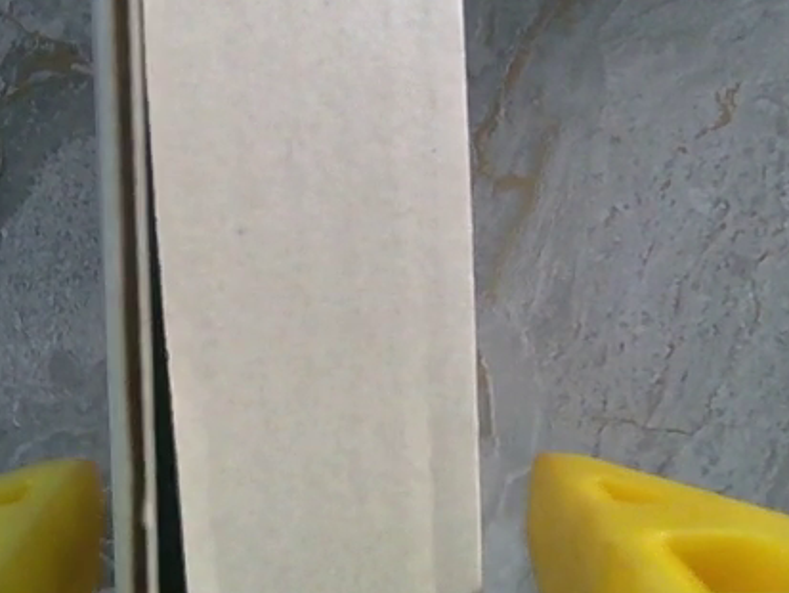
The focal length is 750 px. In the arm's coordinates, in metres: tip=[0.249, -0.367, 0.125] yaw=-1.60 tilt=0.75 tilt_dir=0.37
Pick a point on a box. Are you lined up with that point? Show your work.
Box: pixel (291, 217)
Spot straight below the gripper: (310, 499)
Gap right in the picture ≈ 0.013 m (as if seen from straight overhead; perspective puts the point's pixel left of the landing spot)
Gap up in the picture ≈ 0.026 m
Picture right, in the arm's axes = (cos(yaw), sin(yaw)) = (cos(-1.60), sin(-1.60)) = (-0.029, -1.000)
Picture up, in the arm's axes = (-sin(yaw), cos(yaw)) = (1.000, -0.029)
Move = gap right * picture right + gap up * picture up = 0.013 * (-0.029, -1.000) + 0.026 * (1.000, -0.029) = (0.026, -0.014) m
New position = tip + move = (0.249, -0.367) + (0.026, -0.014) = (0.275, -0.381) m
Distance to move = sqrt(0.026^2 + (-0.014)^2) = 0.030 m
Lined up (within 0.02 m)? 0.030 >= 0.02, so no
